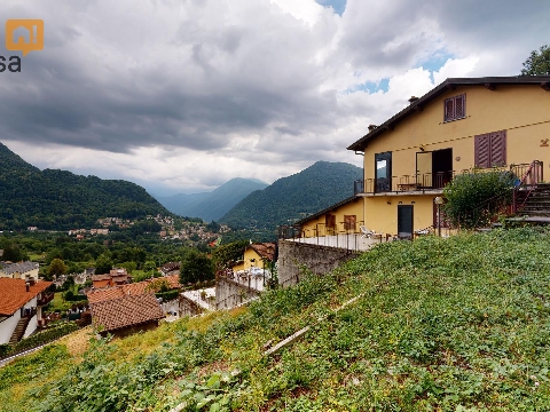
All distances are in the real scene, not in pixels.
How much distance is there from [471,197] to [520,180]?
2.63 m

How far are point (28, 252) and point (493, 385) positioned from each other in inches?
3963

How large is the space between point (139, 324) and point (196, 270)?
25579 millimetres

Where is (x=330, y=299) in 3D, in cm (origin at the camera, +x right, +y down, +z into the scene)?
(120, 206, 659)

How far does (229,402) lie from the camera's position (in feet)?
10.7

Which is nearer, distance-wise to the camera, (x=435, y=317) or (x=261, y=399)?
(x=261, y=399)

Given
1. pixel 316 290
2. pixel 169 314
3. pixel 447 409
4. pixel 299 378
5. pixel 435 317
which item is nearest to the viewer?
pixel 447 409

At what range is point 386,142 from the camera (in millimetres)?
18396

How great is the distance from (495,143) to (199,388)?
632 inches

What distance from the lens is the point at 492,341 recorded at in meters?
3.97

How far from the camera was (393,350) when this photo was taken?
4038 millimetres

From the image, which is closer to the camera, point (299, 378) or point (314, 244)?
point (299, 378)

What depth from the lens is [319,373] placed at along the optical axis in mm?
3713

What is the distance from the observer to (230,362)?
4305mm

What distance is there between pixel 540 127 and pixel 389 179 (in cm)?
667

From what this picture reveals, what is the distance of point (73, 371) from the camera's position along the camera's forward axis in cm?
494

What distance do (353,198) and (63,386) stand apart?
17669mm

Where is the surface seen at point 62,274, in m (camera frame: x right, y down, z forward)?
(-43.46, 13.93, 58.10)

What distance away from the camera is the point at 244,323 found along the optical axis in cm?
621

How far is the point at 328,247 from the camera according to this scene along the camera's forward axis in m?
11.9

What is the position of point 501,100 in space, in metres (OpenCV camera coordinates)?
(10.24, -4.82, 14.08)

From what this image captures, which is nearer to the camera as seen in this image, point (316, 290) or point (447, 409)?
point (447, 409)

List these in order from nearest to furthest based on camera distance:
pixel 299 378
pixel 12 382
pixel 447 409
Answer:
1. pixel 447 409
2. pixel 299 378
3. pixel 12 382
